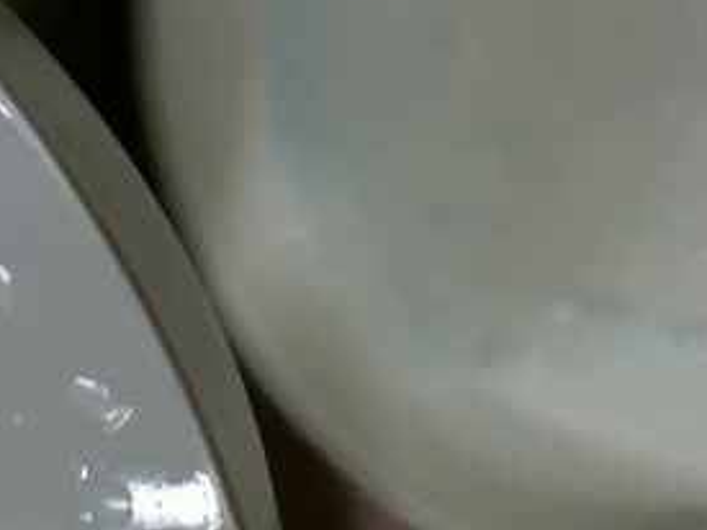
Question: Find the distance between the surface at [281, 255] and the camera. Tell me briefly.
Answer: 0.148 m or so.

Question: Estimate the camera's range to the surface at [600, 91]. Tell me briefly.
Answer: Close to 0.132 m.

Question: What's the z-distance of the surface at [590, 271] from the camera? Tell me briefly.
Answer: Roughly 0.140 m.

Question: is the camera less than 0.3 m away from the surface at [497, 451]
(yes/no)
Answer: yes

